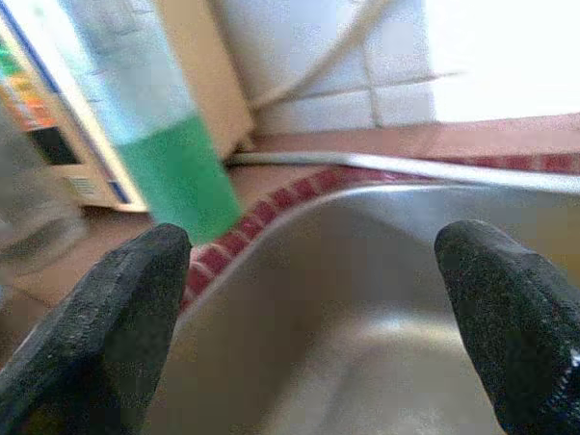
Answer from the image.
The additional distance from the camera to the spot at x=292, y=401, beyond the spot at x=189, y=313, is 62 mm.
The distance from the camera to the spot at x=140, y=309 is 68 mm.
The camera sees the spot at x=297, y=42 at a depth of 342 mm.
The estimated depth of the spot at x=341, y=161 from the camera is 299 mm.
Relative to the camera, the spot at x=0, y=262 sits at a depth of 327 mm.
